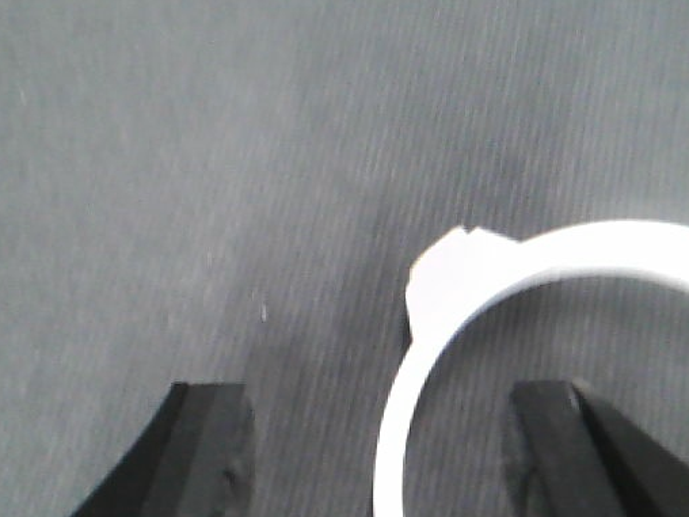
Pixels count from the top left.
measured depth of the surface at (x=233, y=399): 4 inches
3D dist the surface at (x=156, y=501) to the surface at (x=521, y=249): 4 inches
lens-to-surface at (x=653, y=117) distance: 7 inches
